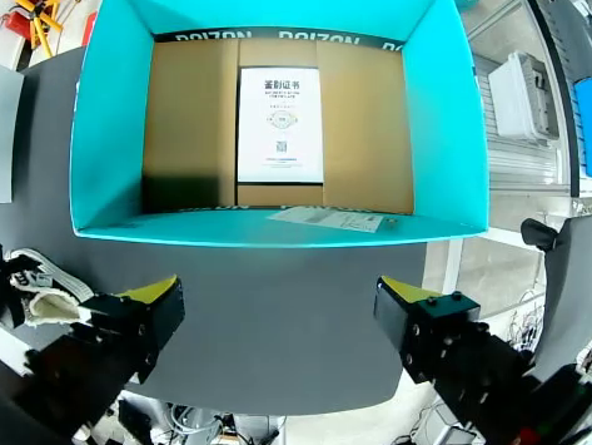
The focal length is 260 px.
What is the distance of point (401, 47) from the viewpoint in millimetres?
309

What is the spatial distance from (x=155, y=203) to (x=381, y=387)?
1.634 ft

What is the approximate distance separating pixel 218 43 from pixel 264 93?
0.110 meters

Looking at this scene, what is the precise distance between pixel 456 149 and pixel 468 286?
1.274 meters

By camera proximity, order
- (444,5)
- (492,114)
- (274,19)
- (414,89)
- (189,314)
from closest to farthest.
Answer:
(444,5) < (274,19) < (414,89) < (189,314) < (492,114)

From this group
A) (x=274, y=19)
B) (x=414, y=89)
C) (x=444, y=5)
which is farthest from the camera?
(x=414, y=89)

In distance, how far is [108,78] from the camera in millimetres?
207

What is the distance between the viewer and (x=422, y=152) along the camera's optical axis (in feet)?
1.050

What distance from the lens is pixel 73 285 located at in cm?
34.3

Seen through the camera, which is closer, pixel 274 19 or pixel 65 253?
pixel 274 19

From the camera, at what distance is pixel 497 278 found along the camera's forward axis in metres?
1.194

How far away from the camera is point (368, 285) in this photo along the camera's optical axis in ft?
1.223

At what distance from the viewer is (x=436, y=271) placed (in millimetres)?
1172

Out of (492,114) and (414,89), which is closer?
(414,89)

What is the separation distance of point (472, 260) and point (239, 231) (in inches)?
53.51

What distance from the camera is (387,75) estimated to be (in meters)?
0.328

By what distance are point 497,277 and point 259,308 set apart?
1.503m

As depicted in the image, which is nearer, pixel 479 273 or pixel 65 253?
pixel 65 253

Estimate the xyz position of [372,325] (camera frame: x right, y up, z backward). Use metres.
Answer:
(0.121, -0.164, -0.384)

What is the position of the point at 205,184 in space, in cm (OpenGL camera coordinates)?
(-12.0, 4.9, -33.5)

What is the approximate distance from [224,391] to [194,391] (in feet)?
0.191

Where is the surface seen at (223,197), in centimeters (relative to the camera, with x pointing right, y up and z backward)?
(-9.6, 3.2, -33.9)

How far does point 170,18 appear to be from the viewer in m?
0.241
